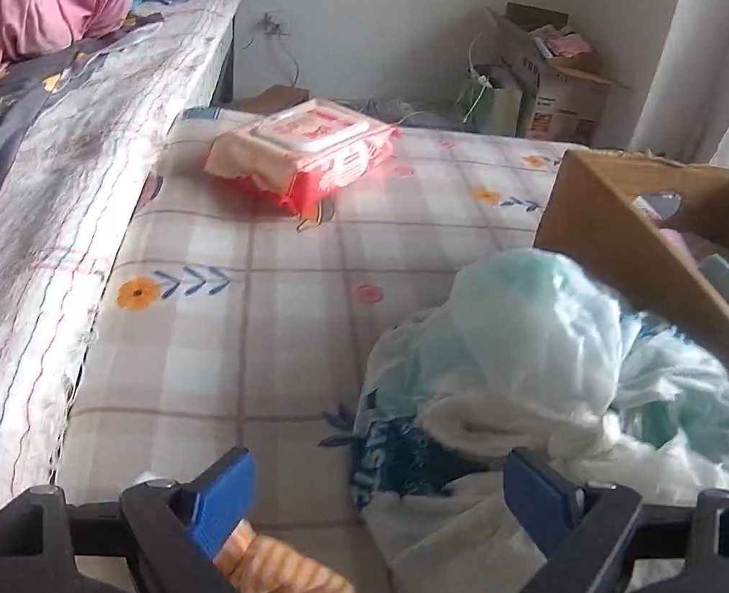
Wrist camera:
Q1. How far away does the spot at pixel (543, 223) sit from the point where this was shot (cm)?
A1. That's 44.7 cm.

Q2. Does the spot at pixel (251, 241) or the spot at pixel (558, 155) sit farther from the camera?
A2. The spot at pixel (558, 155) is deeper.

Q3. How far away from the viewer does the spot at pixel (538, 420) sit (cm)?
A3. Depth: 23.2 cm.

